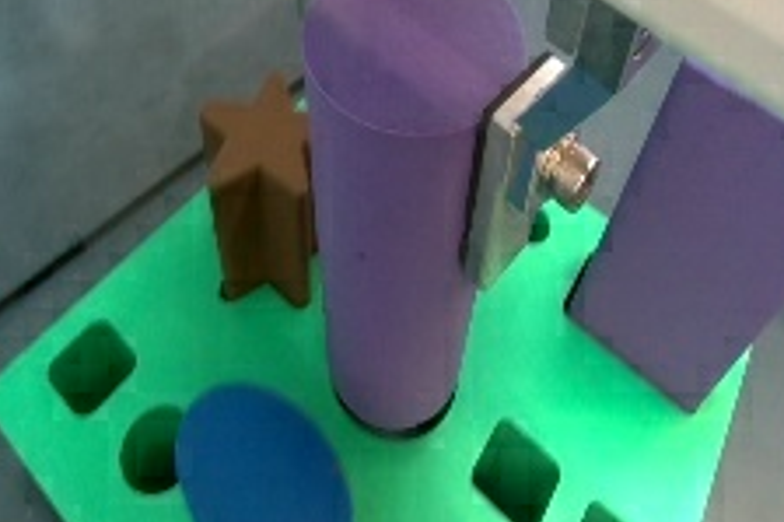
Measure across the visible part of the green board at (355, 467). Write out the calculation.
True span ~ 25.5 cm
Endpoints: (24, 455), (713, 480)
Span in pixels = sqrt((713 - 24)**2 + (480 - 455)**2) = 689 px
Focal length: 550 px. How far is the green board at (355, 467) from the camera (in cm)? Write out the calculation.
Distance from the camera = focal length * true span / span in pixels = 550 * 25.5 / 689 = 20.4 cm
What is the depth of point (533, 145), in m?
0.113
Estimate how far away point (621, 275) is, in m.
0.213
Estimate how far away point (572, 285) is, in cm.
24.9
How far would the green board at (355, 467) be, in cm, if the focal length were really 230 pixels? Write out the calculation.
Distance from the camera = focal length * true span / span in pixels = 230 * 25.5 / 689 = 8.5 cm
